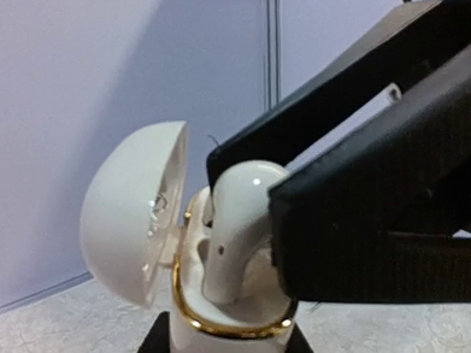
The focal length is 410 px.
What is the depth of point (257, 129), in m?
0.076
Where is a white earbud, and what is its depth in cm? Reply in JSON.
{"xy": [241, 199], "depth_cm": 6.2}
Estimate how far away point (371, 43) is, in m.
0.088
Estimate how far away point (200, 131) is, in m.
0.866
